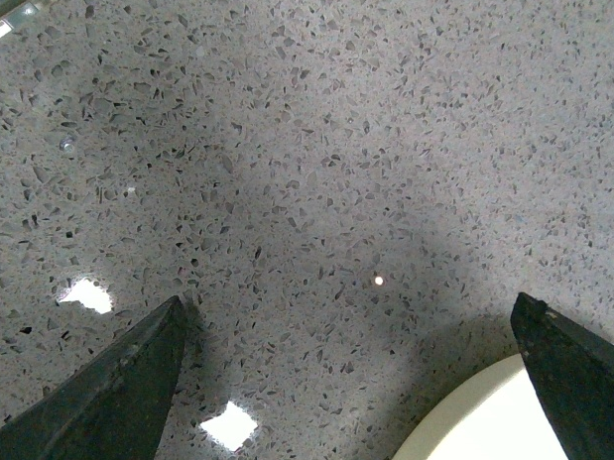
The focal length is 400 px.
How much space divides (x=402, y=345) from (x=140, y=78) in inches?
4.15

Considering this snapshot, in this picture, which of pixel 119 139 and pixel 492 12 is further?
pixel 492 12

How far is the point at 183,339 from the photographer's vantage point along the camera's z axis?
0.321ft

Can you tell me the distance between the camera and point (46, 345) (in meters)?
0.089

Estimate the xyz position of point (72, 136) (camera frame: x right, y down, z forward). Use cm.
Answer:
(-5.5, -2.2, 9.2)

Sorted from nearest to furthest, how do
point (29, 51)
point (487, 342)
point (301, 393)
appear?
point (29, 51) < point (301, 393) < point (487, 342)

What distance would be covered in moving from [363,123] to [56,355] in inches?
3.98

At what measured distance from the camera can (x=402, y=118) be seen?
0.125 metres

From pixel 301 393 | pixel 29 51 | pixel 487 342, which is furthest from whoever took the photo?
pixel 487 342

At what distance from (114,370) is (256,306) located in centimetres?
4.2

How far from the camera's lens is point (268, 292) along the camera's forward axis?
108 millimetres

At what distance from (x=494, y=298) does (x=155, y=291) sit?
0.111m

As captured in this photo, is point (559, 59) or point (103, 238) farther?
point (559, 59)

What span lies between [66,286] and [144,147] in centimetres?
3.7

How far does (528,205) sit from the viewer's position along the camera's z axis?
14.5 centimetres

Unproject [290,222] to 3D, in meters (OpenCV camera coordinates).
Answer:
(-0.005, -0.002, 0.111)

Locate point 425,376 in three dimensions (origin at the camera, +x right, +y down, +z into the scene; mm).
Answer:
(38, 47, 127)

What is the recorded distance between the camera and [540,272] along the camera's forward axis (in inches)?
5.78

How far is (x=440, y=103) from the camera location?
0.130 meters

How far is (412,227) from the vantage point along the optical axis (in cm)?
12.5

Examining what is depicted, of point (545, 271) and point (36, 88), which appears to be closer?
point (36, 88)

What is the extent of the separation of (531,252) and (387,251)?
6.3cm

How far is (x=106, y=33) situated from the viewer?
95 mm
